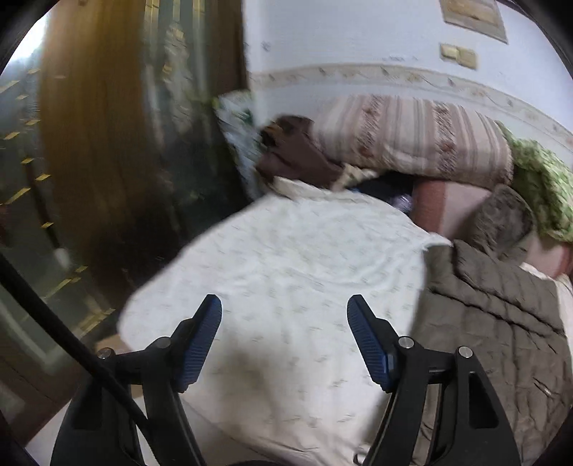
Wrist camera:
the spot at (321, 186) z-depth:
30 inches
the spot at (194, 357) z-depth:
3 inches
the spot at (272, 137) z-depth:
35 inches
